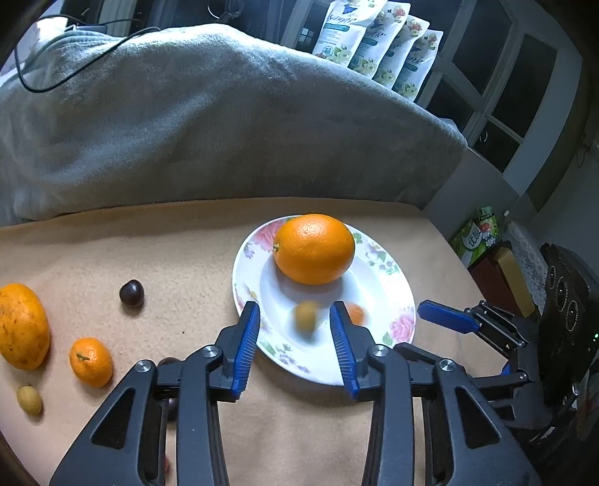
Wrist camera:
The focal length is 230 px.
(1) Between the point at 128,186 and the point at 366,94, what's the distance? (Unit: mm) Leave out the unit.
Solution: 266
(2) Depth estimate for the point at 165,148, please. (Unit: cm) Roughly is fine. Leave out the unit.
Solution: 16
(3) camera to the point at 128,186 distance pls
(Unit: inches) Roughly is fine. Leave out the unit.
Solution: 7
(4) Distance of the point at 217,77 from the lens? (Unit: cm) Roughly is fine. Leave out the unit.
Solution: 14
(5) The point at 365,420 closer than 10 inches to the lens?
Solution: yep
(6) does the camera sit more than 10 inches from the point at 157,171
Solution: nope
